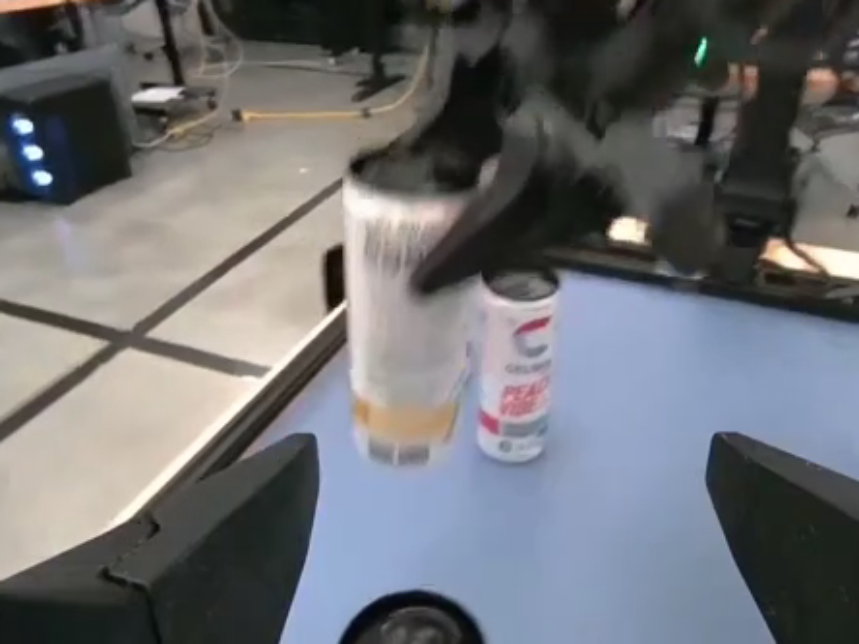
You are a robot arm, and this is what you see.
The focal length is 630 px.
How far does the arm still need to advance before the fingertips are even with the can seen at (521, 291)?
A: 0.683 m
B: 0.352 m
B: 0.352 m
Gripper aimed at the can seen at (521, 291), within 0.03 m?
A: Yes
B: No
B: No
